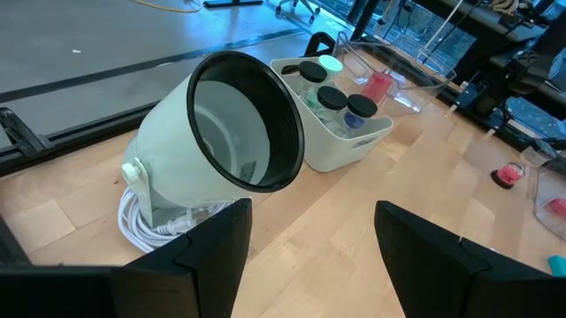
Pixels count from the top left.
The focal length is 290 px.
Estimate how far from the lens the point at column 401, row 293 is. Approximately 8.6 centimetres
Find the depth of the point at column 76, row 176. Approximately 32.1 centimetres
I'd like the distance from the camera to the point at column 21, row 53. Approximately 155.3 centimetres
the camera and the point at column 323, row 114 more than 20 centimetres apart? Yes
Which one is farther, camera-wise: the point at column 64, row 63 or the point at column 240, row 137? The point at column 64, row 63
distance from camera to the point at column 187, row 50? Approximately 205.6 centimetres
